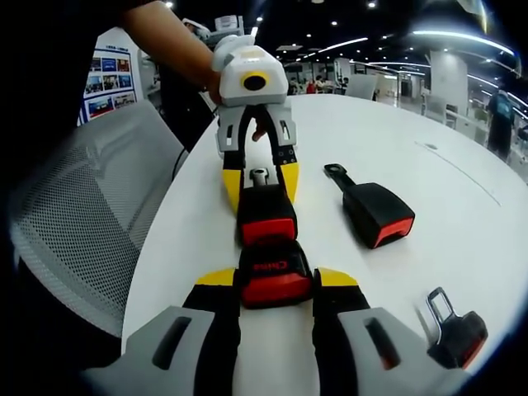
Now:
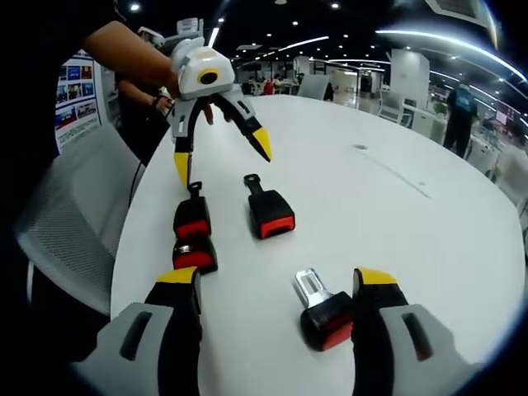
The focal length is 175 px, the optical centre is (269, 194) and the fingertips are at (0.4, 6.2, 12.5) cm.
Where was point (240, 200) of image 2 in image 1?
[326, 194]
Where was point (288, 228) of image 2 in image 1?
[400, 235]
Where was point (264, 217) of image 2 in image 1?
[383, 219]
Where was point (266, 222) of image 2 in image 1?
[385, 226]
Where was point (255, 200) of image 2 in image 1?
[357, 195]
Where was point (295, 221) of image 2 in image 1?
[411, 225]
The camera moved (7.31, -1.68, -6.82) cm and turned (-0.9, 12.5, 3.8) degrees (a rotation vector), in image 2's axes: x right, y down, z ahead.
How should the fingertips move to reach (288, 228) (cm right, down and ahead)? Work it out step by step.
Match in image 1: (400, 235)
Lens distortion: too large to triangulate
Depth by eye ≈ 22.4 cm
Right of the camera ≈ 2.4 cm
Down from the camera ≈ 4.5 cm
From the fingertips = (right, down, depth) - fingertips = (2.4, 4.5, 22.4) - (0.4, 6.2, 12.5) = (2.0, -1.7, 9.9) cm
Between the fingers? no
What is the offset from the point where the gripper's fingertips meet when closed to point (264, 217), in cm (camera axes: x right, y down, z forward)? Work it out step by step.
Match in image 1: (383, 219)
Lens distortion: too large to triangulate
Depth by eye ≈ 21.2 cm
Right of the camera = (x - centre x) × depth / focal length = (264 - 269) × 21.2 / 175 = -0.6 cm
Down from the camera = (y - centre y) × depth / focal length = (217 - 194) × 21.2 / 175 = 2.8 cm
From the fingertips = (right, down, depth) - fingertips = (-0.6, 2.8, 21.2) - (0.4, 6.2, 12.5) = (-1.0, -3.4, 8.7) cm
Between the fingers? no
